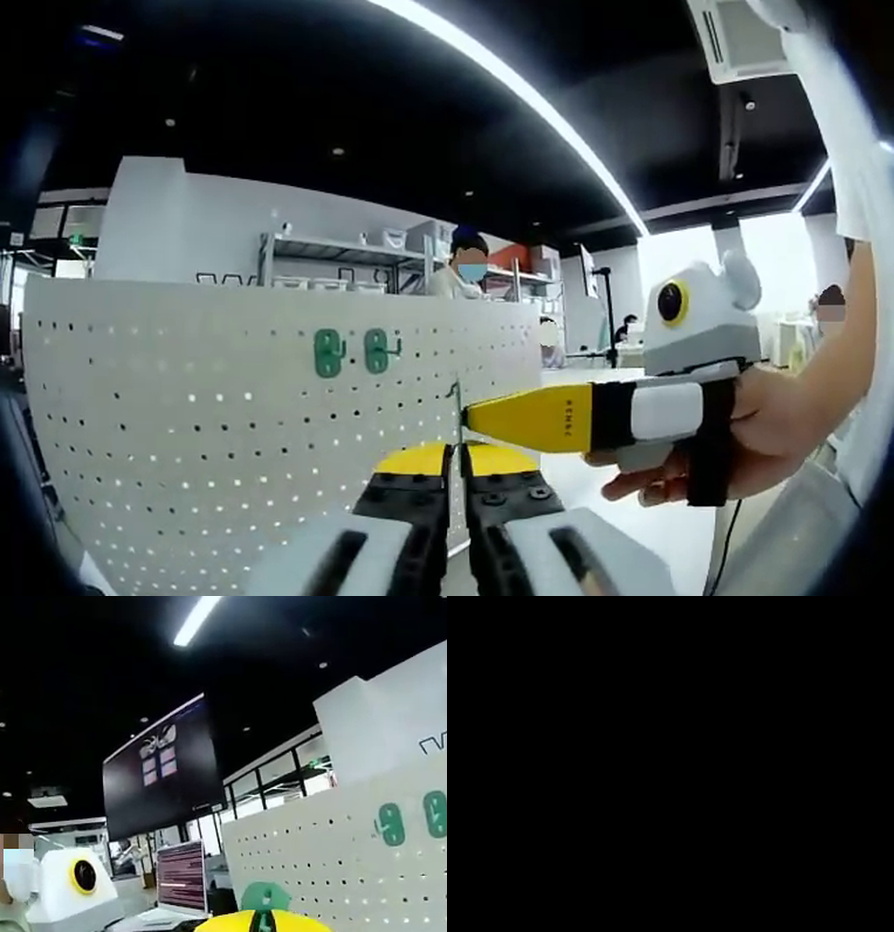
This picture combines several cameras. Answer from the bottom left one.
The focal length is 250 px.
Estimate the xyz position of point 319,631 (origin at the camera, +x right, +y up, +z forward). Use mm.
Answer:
(901, 1364, 2101)

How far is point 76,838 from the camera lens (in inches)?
204.74

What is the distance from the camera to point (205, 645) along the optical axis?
2.22m

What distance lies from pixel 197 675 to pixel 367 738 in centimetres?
199.8

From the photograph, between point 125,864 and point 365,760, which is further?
point 125,864

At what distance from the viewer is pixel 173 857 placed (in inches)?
33.42

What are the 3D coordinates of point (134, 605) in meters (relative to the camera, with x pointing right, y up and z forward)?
(-0.755, 1.284, 1.595)

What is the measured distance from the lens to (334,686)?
9.448 ft

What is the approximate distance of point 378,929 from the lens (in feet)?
0.64

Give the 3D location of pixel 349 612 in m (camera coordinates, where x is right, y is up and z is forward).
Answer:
(1.106, 1.505, 1.813)

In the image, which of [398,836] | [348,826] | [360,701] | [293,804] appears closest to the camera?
[398,836]

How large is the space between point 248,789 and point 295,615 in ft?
12.30

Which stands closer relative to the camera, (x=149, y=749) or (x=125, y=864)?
(x=149, y=749)

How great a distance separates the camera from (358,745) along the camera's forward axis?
249.9 cm

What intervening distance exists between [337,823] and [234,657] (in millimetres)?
2456

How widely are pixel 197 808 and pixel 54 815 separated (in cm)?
629.3

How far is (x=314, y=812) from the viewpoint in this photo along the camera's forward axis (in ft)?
0.95

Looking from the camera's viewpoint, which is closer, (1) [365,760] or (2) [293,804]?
(2) [293,804]

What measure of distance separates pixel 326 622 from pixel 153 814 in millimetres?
2295

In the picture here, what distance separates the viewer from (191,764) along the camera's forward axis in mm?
705

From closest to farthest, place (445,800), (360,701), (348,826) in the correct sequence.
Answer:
(445,800)
(348,826)
(360,701)

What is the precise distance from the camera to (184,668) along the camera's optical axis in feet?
8.00

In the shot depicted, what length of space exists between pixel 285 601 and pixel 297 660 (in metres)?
0.82
